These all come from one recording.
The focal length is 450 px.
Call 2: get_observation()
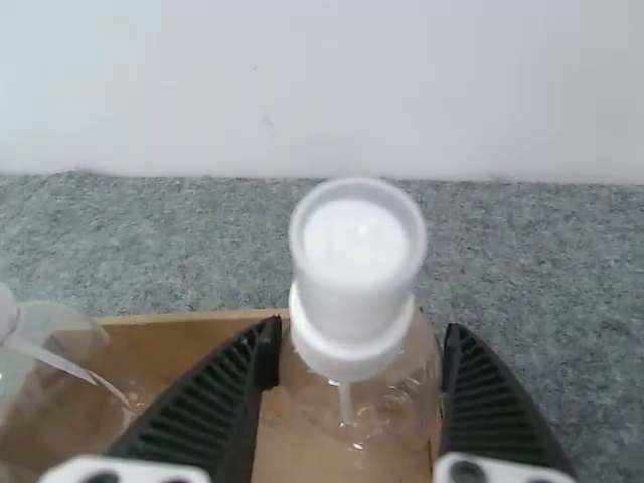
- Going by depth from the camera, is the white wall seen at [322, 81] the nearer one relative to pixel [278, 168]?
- yes
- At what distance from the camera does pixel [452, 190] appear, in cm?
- ~31.8 centimetres
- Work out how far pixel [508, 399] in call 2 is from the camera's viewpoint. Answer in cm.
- ~9.0 centimetres
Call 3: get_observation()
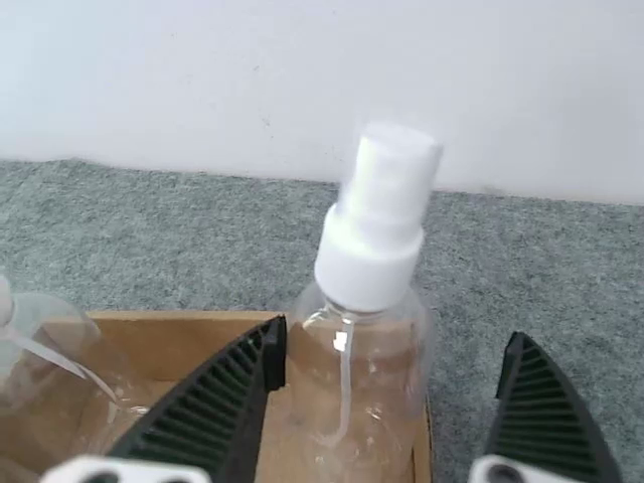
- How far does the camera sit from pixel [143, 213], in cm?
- ~39.2 centimetres
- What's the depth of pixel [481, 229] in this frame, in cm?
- ~35.3 centimetres
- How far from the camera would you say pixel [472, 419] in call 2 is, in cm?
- ~8.7 centimetres
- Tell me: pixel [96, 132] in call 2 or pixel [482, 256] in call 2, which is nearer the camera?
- pixel [482, 256] in call 2
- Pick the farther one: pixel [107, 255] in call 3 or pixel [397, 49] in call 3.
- pixel [107, 255] in call 3
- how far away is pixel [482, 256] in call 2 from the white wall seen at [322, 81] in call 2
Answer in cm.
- ~15.2 centimetres
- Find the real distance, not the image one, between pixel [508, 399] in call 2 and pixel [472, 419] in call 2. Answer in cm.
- ~0.9 centimetres
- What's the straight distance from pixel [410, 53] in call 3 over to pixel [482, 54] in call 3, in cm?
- ~4.9 centimetres
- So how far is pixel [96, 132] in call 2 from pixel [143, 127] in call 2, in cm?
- ~4.5 centimetres
